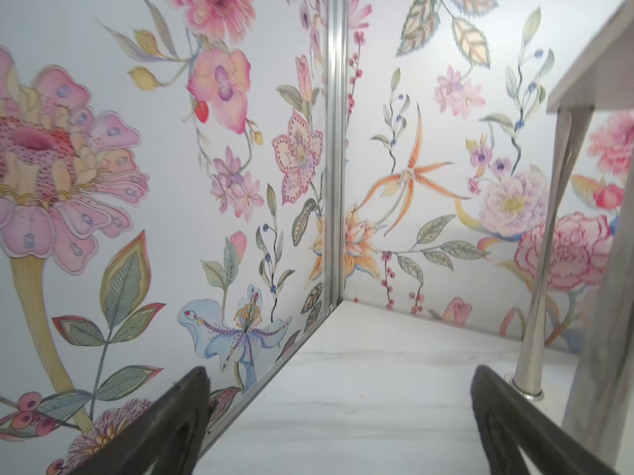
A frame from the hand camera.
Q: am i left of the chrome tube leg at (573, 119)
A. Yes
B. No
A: A
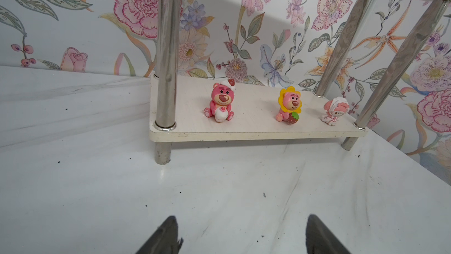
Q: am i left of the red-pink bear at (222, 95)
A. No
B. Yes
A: A
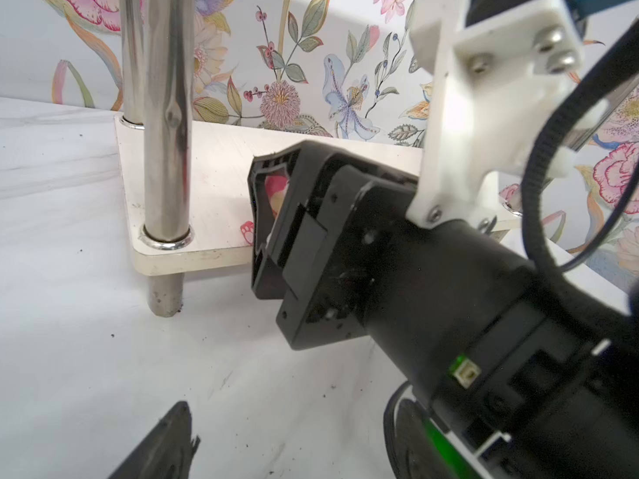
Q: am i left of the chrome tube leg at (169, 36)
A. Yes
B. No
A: B
